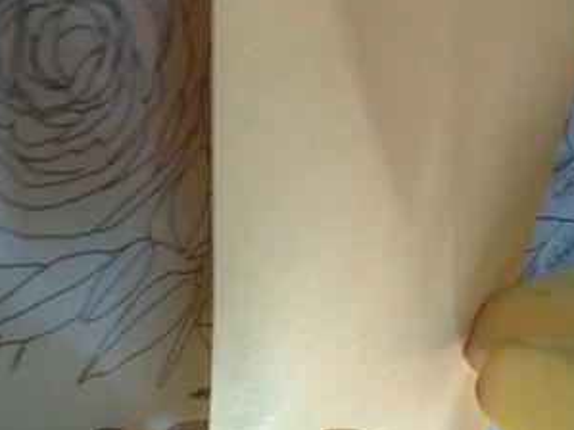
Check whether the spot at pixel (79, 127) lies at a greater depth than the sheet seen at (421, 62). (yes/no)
No
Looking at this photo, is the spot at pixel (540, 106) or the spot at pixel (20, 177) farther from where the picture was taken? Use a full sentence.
Between the spot at pixel (20, 177) and the spot at pixel (540, 106), the one that lies farther from the camera is the spot at pixel (540, 106).
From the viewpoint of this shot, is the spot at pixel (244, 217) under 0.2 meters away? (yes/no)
Yes
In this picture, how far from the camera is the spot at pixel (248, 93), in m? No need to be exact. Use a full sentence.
From the viewpoint of this photo, the spot at pixel (248, 93) is 0.09 meters away.
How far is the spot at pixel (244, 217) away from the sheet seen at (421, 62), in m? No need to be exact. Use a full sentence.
Between the spot at pixel (244, 217) and the sheet seen at (421, 62), the distance is 0.04 meters.
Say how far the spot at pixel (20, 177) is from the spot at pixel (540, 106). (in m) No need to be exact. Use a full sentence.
distance from the spot at pixel (20, 177) to the spot at pixel (540, 106) is roughly 0.11 meters
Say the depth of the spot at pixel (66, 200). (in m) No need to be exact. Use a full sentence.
The spot at pixel (66, 200) appears at a camera distance of 0.07 meters.
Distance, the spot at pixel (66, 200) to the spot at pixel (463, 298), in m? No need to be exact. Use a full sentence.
Between the spot at pixel (66, 200) and the spot at pixel (463, 298), the distance is 0.10 meters.
